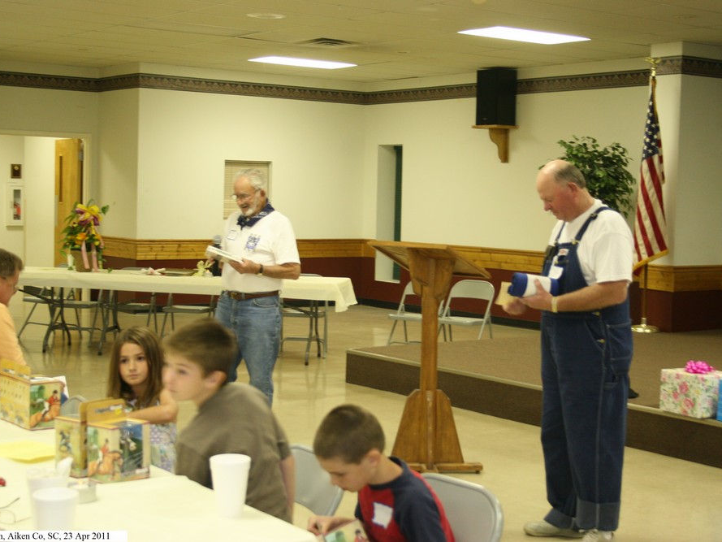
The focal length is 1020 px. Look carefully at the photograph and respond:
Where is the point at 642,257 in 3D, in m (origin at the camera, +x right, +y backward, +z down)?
(2.73, -9.92, -0.13)

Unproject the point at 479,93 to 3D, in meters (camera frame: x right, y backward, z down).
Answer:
(1.39, -11.96, -2.09)

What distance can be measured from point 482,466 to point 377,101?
901cm

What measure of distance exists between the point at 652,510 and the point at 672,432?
1165mm

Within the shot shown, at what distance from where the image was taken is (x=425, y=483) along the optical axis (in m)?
2.65

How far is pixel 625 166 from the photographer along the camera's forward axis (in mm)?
10548

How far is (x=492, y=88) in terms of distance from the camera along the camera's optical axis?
11.8 m

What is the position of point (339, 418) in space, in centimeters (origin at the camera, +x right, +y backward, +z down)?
(-5, -256, 37)

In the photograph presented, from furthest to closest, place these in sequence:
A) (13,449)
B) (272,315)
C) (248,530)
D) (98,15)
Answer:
1. (98,15)
2. (272,315)
3. (13,449)
4. (248,530)

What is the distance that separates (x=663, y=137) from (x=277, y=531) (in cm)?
841

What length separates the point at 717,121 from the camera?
33.3 feet

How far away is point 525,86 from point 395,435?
649 centimetres

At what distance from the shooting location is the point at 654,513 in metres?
4.95

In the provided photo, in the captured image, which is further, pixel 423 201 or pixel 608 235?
pixel 423 201

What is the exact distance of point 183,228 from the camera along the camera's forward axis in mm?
12651

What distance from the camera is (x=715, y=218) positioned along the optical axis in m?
10.3

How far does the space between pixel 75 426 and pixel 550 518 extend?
2.46 meters

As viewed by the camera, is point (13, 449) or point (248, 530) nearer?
point (248, 530)

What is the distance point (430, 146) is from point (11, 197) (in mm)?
7199

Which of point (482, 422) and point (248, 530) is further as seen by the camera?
point (482, 422)

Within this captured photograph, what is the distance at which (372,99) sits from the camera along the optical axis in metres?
14.0

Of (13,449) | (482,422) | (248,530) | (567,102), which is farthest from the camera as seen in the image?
(567,102)

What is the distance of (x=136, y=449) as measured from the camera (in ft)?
9.06
